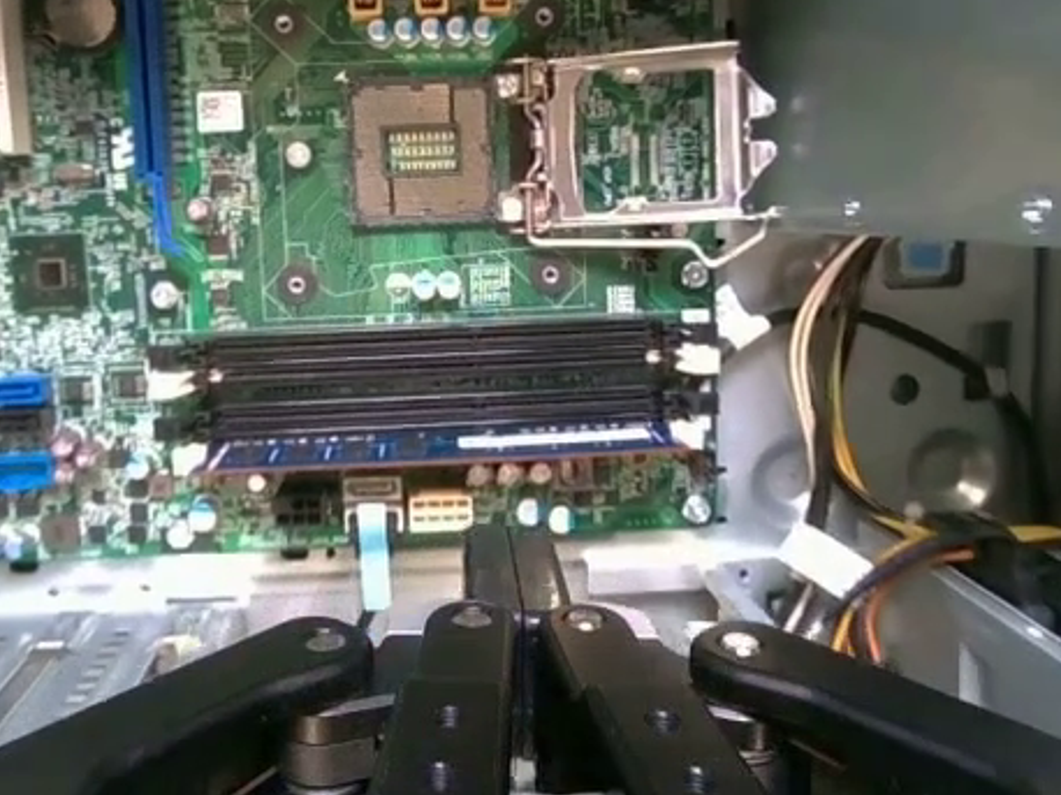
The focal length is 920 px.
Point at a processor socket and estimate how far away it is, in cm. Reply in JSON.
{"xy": [420, 154], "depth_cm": 26.8}
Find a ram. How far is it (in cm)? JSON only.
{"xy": [441, 434], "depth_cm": 26.5}
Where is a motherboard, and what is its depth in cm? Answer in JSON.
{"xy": [394, 40], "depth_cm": 26.4}
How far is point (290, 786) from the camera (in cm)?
10.6
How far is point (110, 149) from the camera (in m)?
0.27
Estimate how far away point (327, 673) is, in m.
0.10
